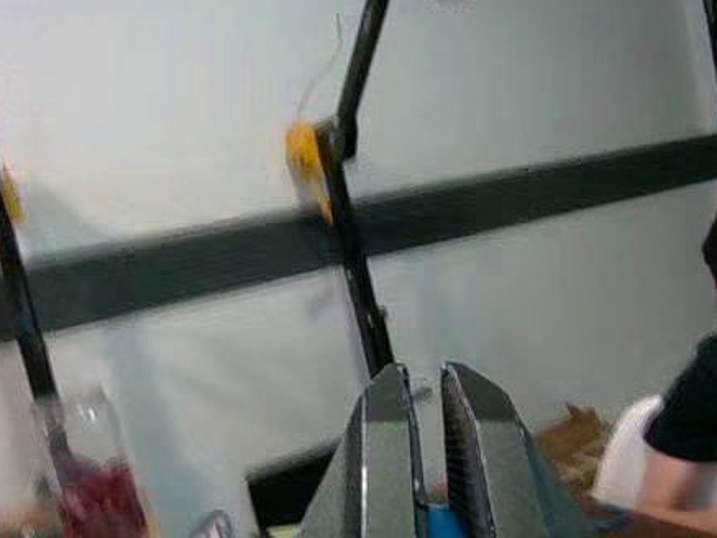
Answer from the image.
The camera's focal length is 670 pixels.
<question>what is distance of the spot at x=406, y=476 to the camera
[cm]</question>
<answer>7.9 cm</answer>
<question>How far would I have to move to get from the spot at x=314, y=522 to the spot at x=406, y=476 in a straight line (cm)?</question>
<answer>1.2 cm</answer>
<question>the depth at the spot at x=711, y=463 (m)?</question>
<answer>0.863 m</answer>
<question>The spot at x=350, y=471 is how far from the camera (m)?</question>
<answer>0.081 m</answer>
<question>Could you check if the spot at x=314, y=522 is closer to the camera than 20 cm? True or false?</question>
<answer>true</answer>
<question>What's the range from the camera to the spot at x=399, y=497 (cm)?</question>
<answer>7.6 cm</answer>
